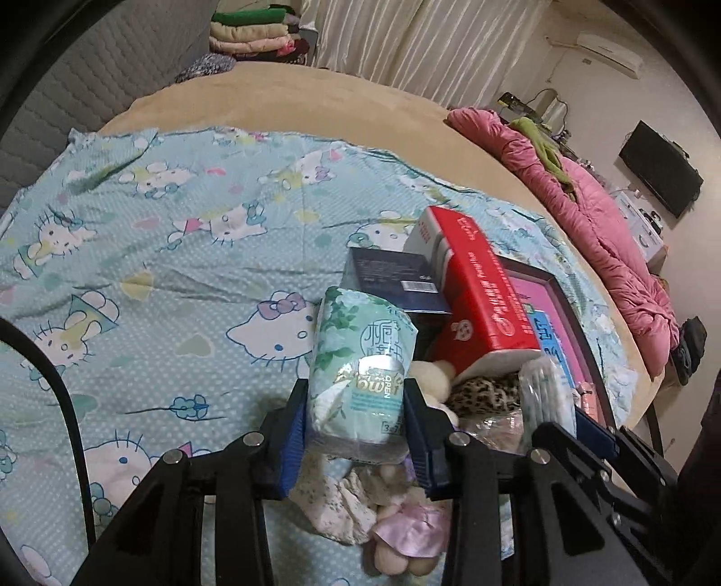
As seen in the photo, which lies farther from the camera: the floral cloth located at [334, 501] or the Hello Kitty sheet located at [158, 271]? Return JSON.

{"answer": "Hello Kitty sheet"}

Quick check: width of the green floral tissue pack located at [361, 356]? Give it in cm. Return JSON.

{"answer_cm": 4}

Of the cream plush toy located at [428, 379] and the green floral tissue pack located at [361, 356], which lies nearer to the camera? Return JSON.

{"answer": "green floral tissue pack"}

